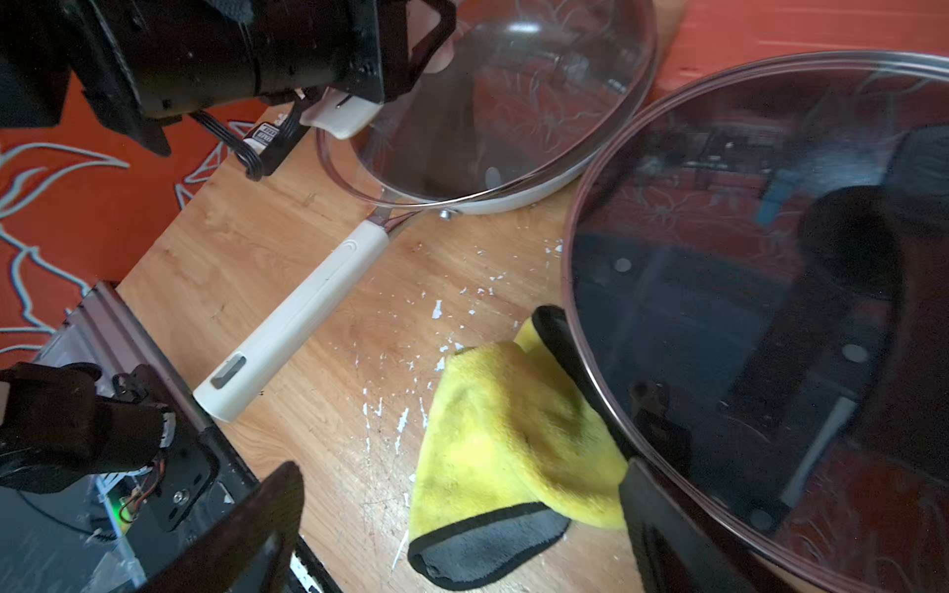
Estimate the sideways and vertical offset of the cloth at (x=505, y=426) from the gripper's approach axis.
0.9 inches right, 2.9 inches down
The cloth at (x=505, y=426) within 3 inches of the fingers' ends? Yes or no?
no
